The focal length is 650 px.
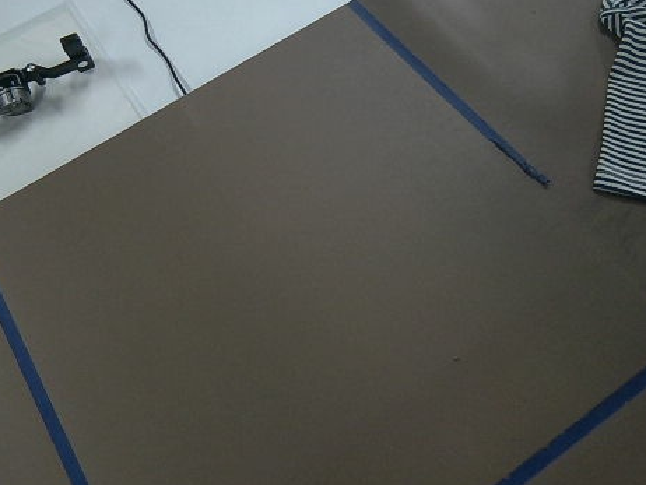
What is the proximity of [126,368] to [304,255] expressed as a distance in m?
0.157

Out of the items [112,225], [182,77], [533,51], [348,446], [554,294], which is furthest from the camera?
[182,77]

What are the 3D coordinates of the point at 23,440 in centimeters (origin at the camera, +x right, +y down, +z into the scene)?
(-21.2, 14.0, 45.2)

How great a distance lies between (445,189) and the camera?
0.523 metres

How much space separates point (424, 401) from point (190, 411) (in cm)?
16.2

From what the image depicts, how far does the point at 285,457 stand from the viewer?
441 mm

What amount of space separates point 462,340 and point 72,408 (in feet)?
0.926

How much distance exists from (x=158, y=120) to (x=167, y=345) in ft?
0.678

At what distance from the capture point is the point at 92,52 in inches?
29.18

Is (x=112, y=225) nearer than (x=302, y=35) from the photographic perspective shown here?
Yes

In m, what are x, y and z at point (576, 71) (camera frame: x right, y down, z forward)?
(0.216, -0.146, 0.566)

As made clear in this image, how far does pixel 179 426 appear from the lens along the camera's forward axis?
1.484 feet

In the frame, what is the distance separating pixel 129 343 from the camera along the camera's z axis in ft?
1.577

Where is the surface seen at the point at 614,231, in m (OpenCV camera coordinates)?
(0.217, -0.009, 0.501)

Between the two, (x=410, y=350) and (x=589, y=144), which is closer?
(x=410, y=350)

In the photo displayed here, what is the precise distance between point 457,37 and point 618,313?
0.275m

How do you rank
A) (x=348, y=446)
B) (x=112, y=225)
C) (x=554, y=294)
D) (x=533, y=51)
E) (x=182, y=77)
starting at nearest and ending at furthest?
1. (x=348, y=446)
2. (x=554, y=294)
3. (x=112, y=225)
4. (x=533, y=51)
5. (x=182, y=77)

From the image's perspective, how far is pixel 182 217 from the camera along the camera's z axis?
1.720 ft

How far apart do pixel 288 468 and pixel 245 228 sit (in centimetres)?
18.4

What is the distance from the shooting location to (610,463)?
0.432 m

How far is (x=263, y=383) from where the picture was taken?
46.3 centimetres

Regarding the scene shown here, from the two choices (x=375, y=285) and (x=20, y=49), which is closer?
(x=375, y=285)

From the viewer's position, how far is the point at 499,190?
520 mm
